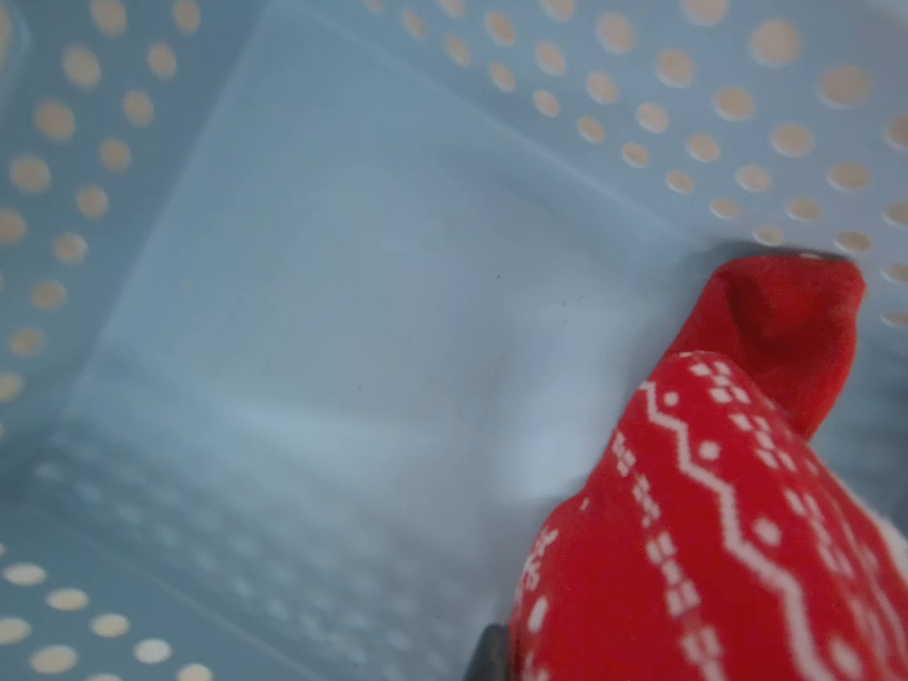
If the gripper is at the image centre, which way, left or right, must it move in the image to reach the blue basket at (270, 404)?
left

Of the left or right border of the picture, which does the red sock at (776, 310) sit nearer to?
right

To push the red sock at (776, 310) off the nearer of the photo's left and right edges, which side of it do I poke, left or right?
left

